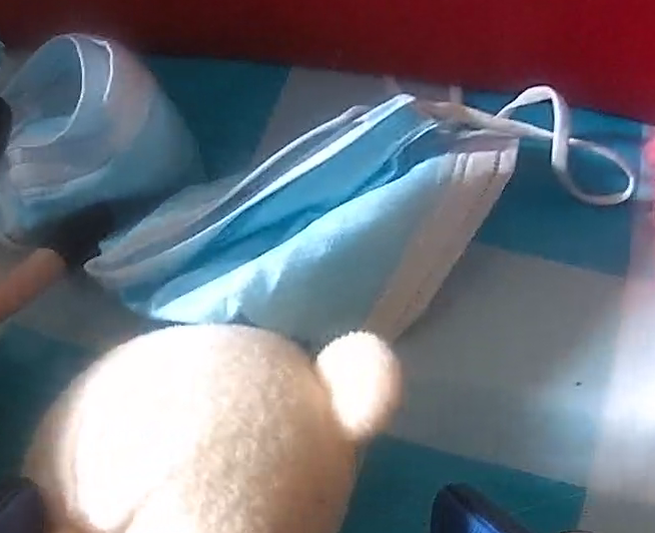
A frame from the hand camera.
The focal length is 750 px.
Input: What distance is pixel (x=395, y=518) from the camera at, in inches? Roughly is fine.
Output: 7 inches.
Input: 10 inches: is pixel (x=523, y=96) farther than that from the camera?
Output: Nope.
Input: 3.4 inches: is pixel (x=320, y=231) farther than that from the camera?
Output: Yep.
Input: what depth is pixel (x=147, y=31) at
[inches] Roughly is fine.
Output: 9 inches.
